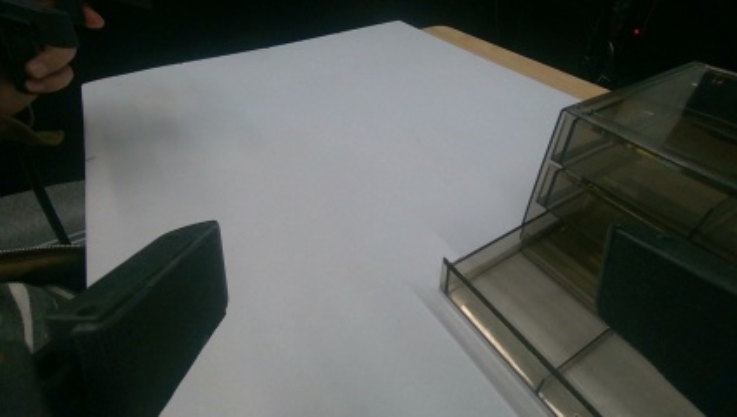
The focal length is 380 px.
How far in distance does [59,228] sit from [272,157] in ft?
1.285

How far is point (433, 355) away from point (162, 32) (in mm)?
1218

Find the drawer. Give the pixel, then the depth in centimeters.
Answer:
(522, 313), 22.4 centimeters

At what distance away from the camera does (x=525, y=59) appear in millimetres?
581

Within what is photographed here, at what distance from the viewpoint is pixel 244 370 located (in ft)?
0.664

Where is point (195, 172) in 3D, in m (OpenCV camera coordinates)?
(-0.156, -0.032, 0.342)

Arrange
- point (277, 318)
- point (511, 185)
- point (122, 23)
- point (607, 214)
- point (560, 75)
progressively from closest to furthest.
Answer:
point (607, 214), point (277, 318), point (511, 185), point (560, 75), point (122, 23)

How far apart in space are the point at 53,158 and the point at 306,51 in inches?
47.01

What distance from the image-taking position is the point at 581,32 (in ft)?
5.406

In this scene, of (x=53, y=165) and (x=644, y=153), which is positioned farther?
(x=53, y=165)

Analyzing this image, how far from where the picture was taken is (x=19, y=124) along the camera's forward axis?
1.181ft

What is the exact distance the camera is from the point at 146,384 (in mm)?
63

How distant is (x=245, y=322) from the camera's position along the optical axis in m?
0.225

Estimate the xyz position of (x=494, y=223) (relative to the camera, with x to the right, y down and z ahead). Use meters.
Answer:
(0.095, 0.011, 0.284)

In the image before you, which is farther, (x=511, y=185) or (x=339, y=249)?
(x=511, y=185)

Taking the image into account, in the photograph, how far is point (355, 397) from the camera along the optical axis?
191 mm

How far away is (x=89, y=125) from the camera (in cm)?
41.2

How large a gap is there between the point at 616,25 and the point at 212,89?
1822 millimetres
